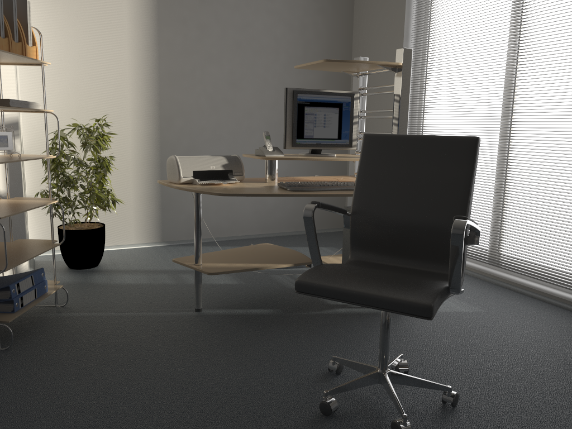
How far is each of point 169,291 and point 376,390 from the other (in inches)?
64.8

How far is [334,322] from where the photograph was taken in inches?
109

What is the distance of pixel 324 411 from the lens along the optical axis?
1.86m

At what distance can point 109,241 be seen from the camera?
4.26 meters

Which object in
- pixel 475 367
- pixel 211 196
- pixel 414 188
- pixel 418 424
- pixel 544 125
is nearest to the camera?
pixel 418 424

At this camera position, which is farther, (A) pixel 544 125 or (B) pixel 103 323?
(A) pixel 544 125

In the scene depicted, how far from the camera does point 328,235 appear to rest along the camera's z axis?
199 inches

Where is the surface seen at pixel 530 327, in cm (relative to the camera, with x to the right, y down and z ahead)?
(136, 63, 276)

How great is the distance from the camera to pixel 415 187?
6.65ft

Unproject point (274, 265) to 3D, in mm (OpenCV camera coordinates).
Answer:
(-66, 295, 2857)

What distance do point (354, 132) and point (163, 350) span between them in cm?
181

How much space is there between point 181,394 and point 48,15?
3203mm

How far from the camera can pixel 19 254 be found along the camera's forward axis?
2564mm

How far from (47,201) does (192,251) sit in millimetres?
1665

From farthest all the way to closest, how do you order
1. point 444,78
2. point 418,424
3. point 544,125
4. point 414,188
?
point 444,78 → point 544,125 → point 414,188 → point 418,424

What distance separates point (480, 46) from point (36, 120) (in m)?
3.48

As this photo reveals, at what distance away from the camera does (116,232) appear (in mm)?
4277

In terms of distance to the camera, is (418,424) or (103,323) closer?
(418,424)

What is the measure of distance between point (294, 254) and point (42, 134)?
2.30 m

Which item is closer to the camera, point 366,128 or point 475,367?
point 475,367

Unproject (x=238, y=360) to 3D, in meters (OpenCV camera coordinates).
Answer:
(-0.22, 0.67, 2.29)

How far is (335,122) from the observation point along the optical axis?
3.18 metres

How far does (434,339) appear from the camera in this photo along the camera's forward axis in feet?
8.41
